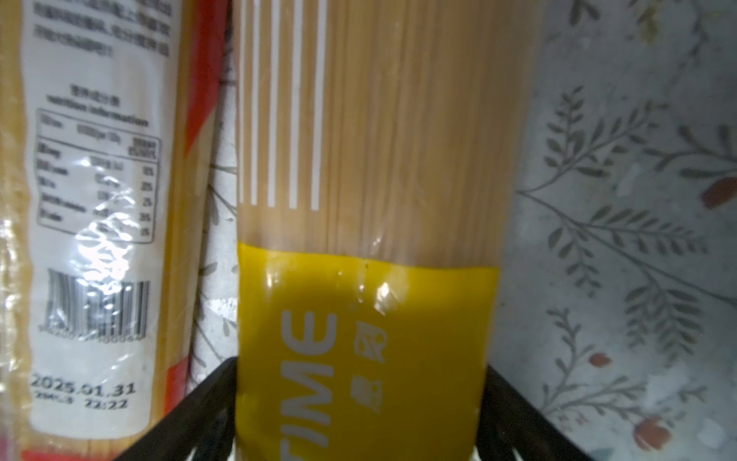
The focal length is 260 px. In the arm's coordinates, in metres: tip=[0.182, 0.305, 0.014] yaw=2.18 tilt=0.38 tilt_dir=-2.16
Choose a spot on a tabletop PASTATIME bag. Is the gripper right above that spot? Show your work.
Tabletop PASTATIME bag: pixel (382, 90)
Where the gripper would land: (354, 362)
Offset right in the image ≈ 0.010 m
Offset up in the image ≈ 0.083 m
Image right, in the arm's axes = (cos(yaw), sin(yaw)) = (cos(2.18), sin(2.18)) = (-0.572, 0.820)
Image up, in the arm's axes = (-sin(yaw), cos(yaw)) = (-0.820, -0.572)
Move = offset right × image right + offset up × image up = 0.010 × (-0.572, 0.820) + 0.083 × (-0.820, -0.572) = (-0.074, -0.039) m
Goal = tip + move = (0.182, 0.305) + (-0.074, -0.039) = (0.108, 0.266) m
Length of the move = √((-0.074)² + (-0.039)²) = 0.084 m
Lined up (within 0.02 m)? 0.084 ≥ 0.02, so no
